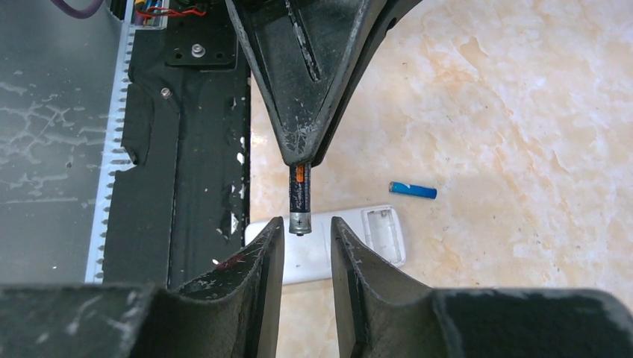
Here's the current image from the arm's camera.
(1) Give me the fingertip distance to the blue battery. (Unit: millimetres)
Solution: 166 mm
